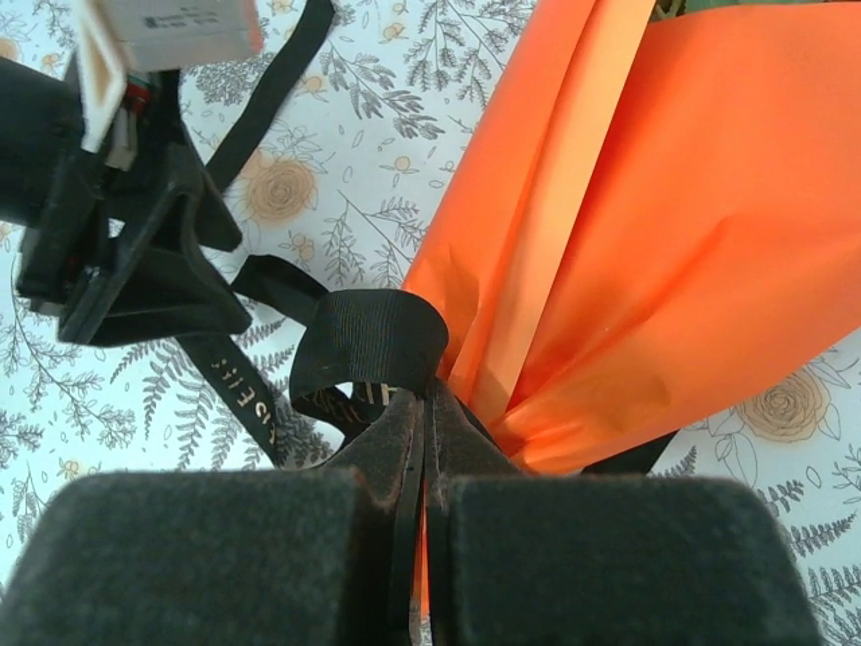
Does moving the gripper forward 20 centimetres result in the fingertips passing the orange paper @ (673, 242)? yes
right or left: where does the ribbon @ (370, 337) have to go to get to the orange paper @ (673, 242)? right
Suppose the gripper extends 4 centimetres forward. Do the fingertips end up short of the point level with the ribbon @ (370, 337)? no
